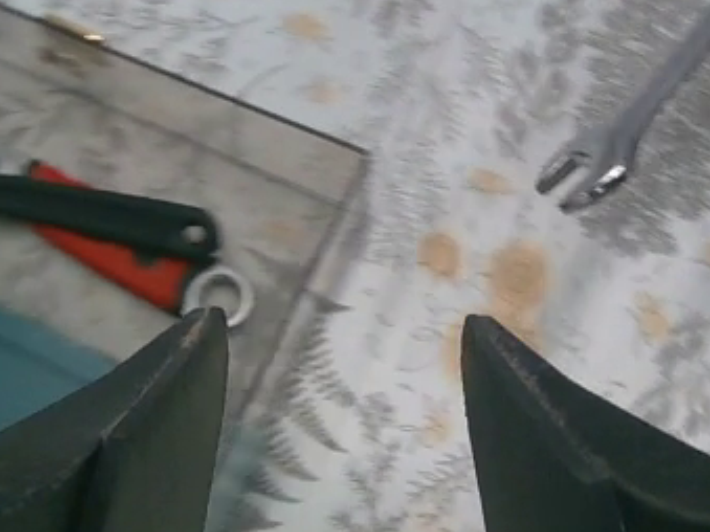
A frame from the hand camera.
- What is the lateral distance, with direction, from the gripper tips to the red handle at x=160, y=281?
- left by 0.088 metres
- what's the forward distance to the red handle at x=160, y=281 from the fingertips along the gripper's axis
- 0.145 metres
